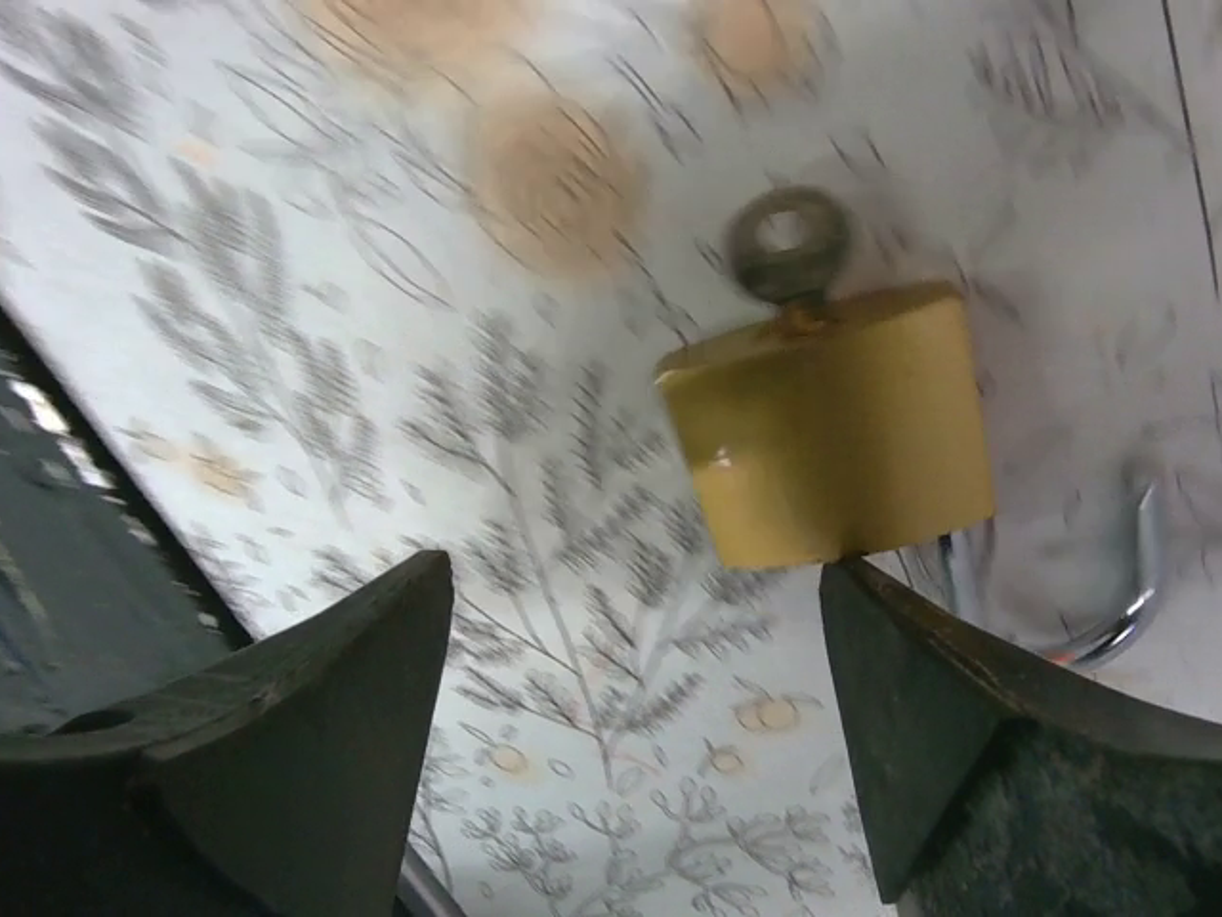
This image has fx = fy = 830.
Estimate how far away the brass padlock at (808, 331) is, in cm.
13.1
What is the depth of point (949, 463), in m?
0.130
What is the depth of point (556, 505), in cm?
16.5
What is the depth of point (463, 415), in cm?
15.8
